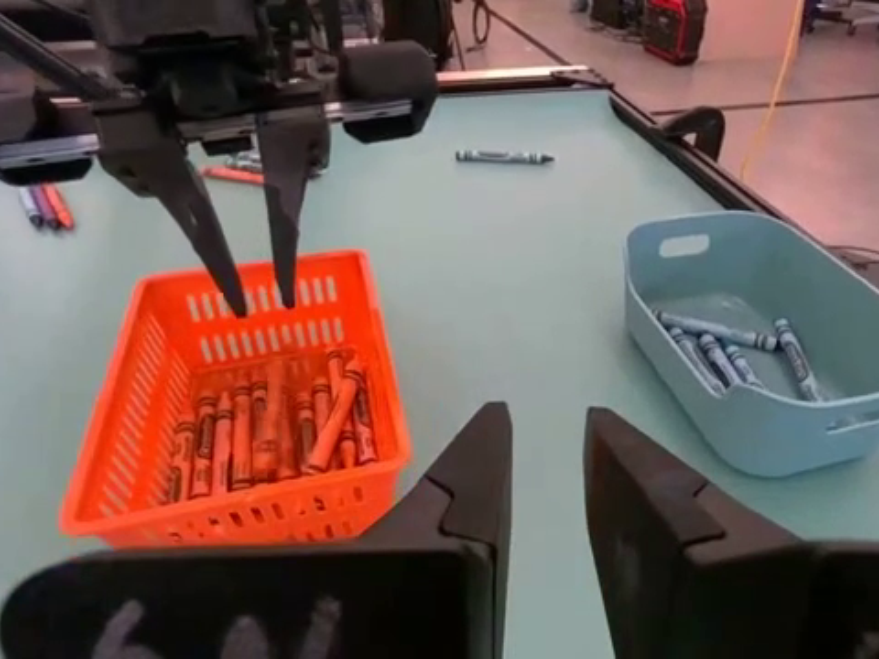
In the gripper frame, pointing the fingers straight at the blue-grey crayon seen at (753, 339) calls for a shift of 13.5 centimeters right and 6.6 centimeters down.
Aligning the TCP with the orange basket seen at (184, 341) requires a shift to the left.
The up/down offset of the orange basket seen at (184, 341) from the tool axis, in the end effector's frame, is 5.6 centimeters down.
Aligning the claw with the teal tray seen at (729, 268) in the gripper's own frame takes 13.2 centimeters right and 3.5 centimeters down.
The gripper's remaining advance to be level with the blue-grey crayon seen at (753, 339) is 21.9 centimeters.
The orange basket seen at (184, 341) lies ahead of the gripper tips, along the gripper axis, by 18.8 centimeters.
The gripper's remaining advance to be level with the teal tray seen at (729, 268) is 25.9 centimeters.
